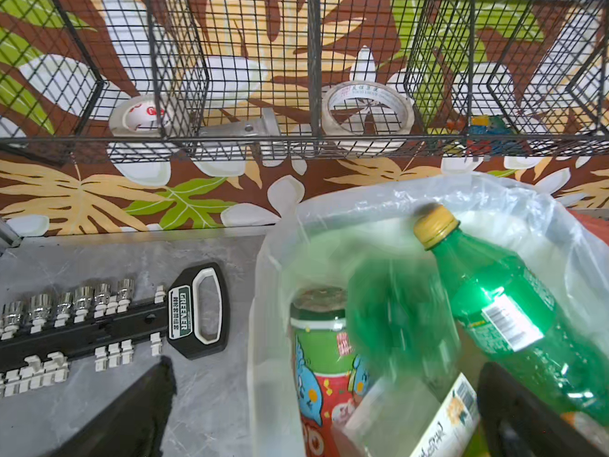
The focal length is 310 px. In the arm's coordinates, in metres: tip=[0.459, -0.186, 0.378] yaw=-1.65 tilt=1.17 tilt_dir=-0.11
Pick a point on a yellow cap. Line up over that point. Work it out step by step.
Yellow cap: pixel (437, 228)
Going straight down, the gripper lands at: (308, 424)
Error right in the image ≈ 0.089 m
Error up in the image ≈ 0.110 m
Image right, in the arm's axes = (cos(yaw), sin(yaw)) = (cos(-1.65), sin(-1.65)) = (-0.079, -0.997)
Image up, in the arm's axes = (-sin(yaw), cos(yaw)) = (0.997, -0.079)
Move = error right * image right + error up * image up = 0.089 * (-0.079, -0.997) + 0.110 * (0.997, -0.079) = (0.103, -0.097) m
Target = tip + move = (0.459, -0.186) + (0.103, -0.097) = (0.562, -0.283) m
Distance to move = sqrt(0.103^2 + (-0.097)^2) = 0.141 m
Lined up before moving (within 0.02 m)? 0.141 >= 0.02, so no
